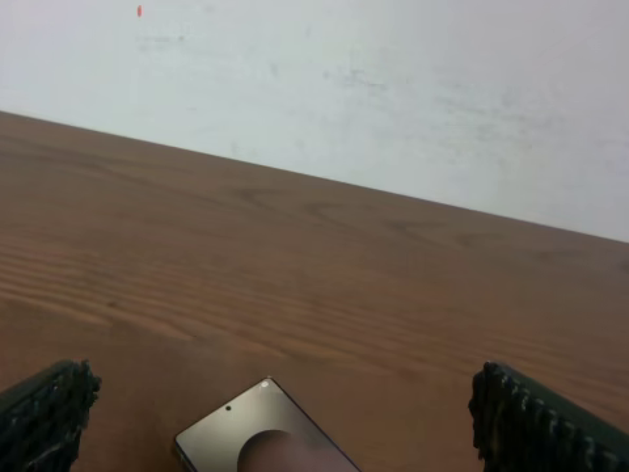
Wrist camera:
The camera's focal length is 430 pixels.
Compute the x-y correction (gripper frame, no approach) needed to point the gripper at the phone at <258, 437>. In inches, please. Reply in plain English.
It's 0.6 in left and 5.6 in down in the gripper's frame.
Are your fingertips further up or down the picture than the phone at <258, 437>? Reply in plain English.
The fingertips are further up in the picture.
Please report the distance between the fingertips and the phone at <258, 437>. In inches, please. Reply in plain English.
6.9 in away.
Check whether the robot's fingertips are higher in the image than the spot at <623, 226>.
No.
